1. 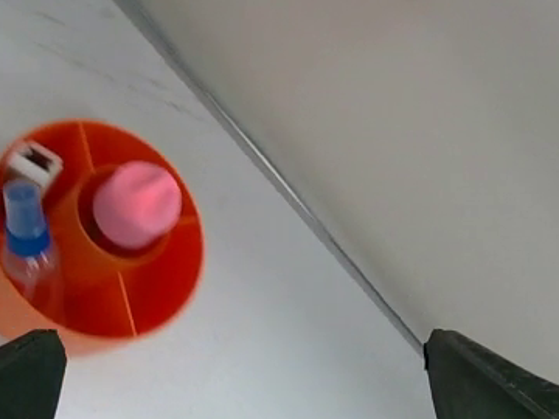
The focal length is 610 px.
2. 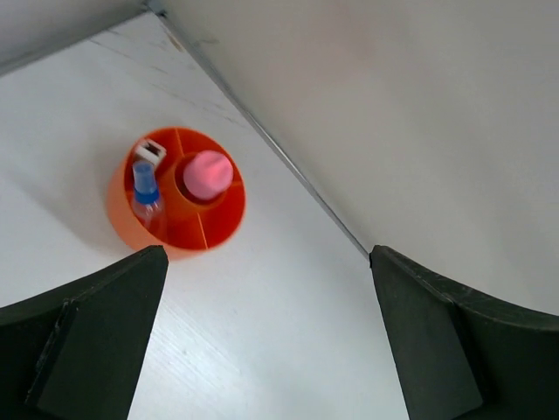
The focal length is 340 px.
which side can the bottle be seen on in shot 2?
left
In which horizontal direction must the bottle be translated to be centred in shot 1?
right
